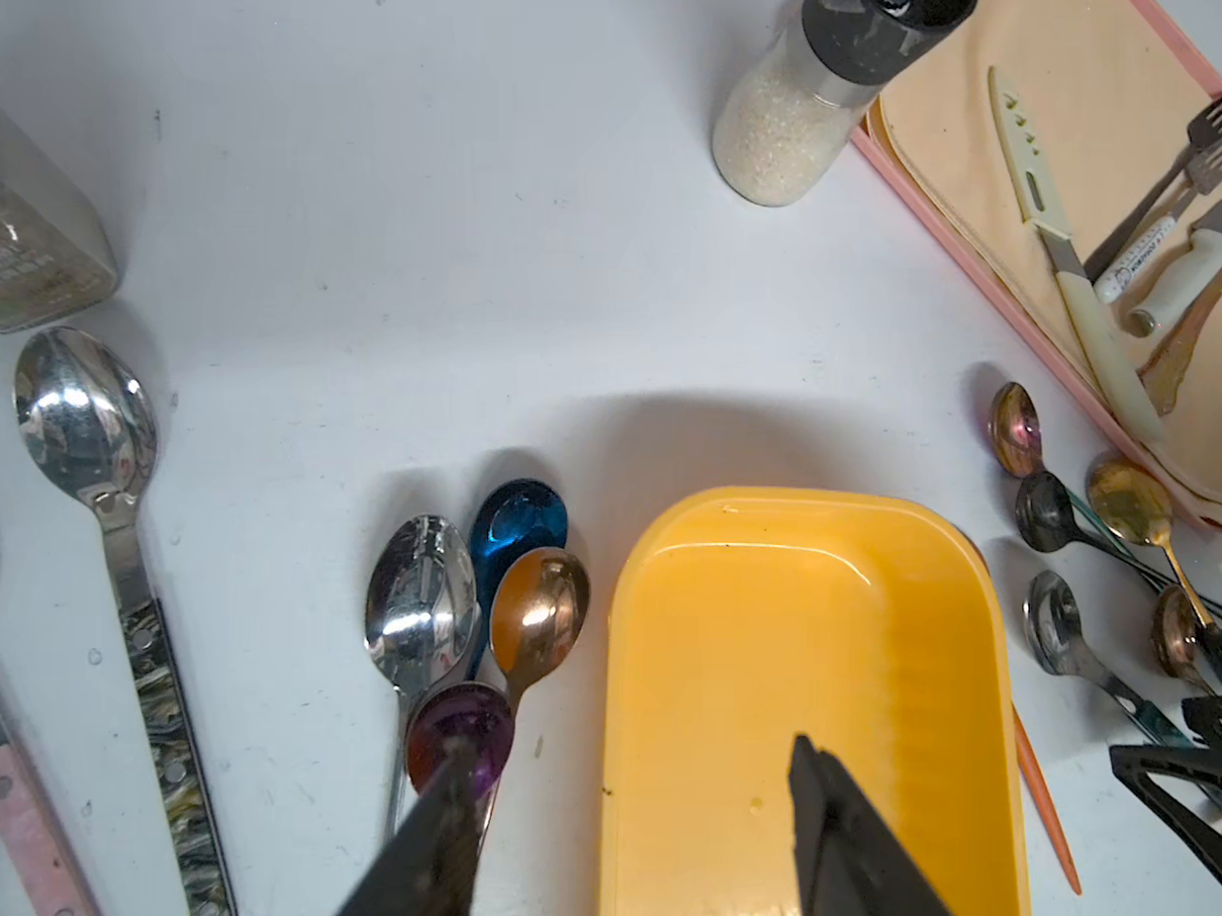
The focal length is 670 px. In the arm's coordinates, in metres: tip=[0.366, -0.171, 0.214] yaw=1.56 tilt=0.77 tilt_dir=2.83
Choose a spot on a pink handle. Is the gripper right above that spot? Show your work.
Pink handle: pixel (16, 799)
Where the gripper would land: (508, 663)
Gap right in the picture ≈ -0.163 m
Gap up in the picture ≈ -0.037 m
Picture right, in the arm's axes = (cos(yaw), sin(yaw)) = (cos(1.56), sin(1.56)) = (0.011, 1.000)
Picture up, in the arm's axes = (-sin(yaw), cos(yaw)) = (-1.000, 0.011)
Move = gap right × picture right + gap up × picture up = -0.163 × (0.011, 1.000) + (-0.037) × (-1.000, 0.011) = (0.035, -0.163) m
Target = tip + move = (0.366, -0.171) + (0.035, -0.163) = (0.401, -0.334) m
Distance to move = √(0.035² + (-0.163)²) = 0.167 m
Lined up (within 0.02 m)? 0.167 ≥ 0.02, so no
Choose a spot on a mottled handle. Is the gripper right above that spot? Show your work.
Mottled handle: pixel (147, 643)
Where the gripper would land: (508, 663)
Gap right in the picture ≈ -0.129 m
Gap up in the picture ≈ 0.010 m
Picture right, in the arm's axes = (cos(yaw), sin(yaw)) = (cos(1.56), sin(1.56)) = (0.011, 1.000)
Picture up, in the arm's axes = (-sin(yaw), cos(yaw)) = (-1.000, 0.011)
Move = gap right × picture right + gap up × picture up = -0.129 × (0.011, 1.000) + 0.010 × (-1.000, 0.011) = (-0.011, -0.129) m
Target = tip + move = (0.366, -0.171) + (-0.011, -0.129) = (0.355, -0.300) m
Distance to move = √((-0.011)² + (-0.129)²) = 0.129 m
Lined up (within 0.02 m)? 0.129 ≥ 0.02, so no
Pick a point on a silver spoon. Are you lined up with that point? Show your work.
Silver spoon: pixel (88, 428)
Where the gripper would land: (508, 663)
Gap right in the picture ≈ -0.154 m
Gap up in the picture ≈ 0.080 m
Picture right, in the arm's axes = (cos(yaw), sin(yaw)) = (cos(1.56), sin(1.56)) = (0.011, 1.000)
Picture up, in the arm's axes = (-sin(yaw), cos(yaw)) = (-1.000, 0.011)
Move = gap right × picture right + gap up × picture up = -0.154 × (0.011, 1.000) + 0.080 × (-1.000, 0.011) = (-0.082, -0.153) m
Target = tip + move = (0.366, -0.171) + (-0.082, -0.153) = (0.284, -0.324) m
Distance to move = √((-0.082)² + (-0.153)²) = 0.174 m
Lined up (within 0.02 m)? 0.174 ≥ 0.02, so no
